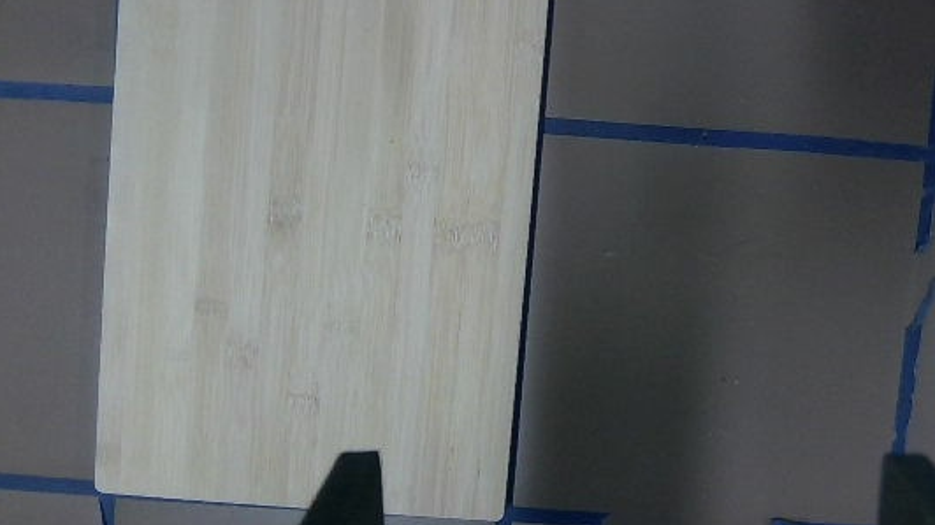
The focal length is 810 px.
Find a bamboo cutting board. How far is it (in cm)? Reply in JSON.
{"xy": [322, 164], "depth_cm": 47.3}
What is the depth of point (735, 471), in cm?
49.9
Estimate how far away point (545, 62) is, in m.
0.48
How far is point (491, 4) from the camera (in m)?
0.47
